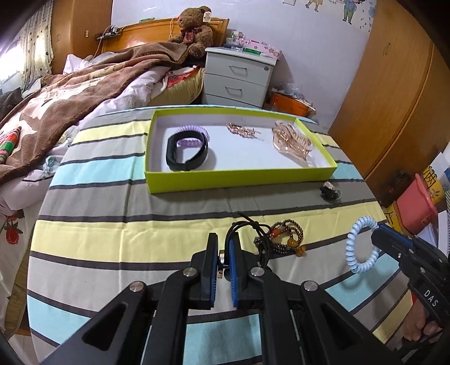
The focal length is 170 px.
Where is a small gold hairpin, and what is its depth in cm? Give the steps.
Location: (241, 129)
Opposite edges: (226, 127), (255, 134)
Apparent size = sqrt((255 - 226)**2 + (134 - 127)**2) = 30 px
Real size ~ 5.1 cm
Depth = focal length * real size / apparent size = 170 * 5.1 / 30 = 28.9 cm
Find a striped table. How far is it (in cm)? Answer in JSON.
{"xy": [112, 238], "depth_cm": 14.6}
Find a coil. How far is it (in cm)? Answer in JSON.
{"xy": [362, 244], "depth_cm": 18.6}
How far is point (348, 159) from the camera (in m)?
0.32
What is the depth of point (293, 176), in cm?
21.9
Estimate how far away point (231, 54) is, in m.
0.72
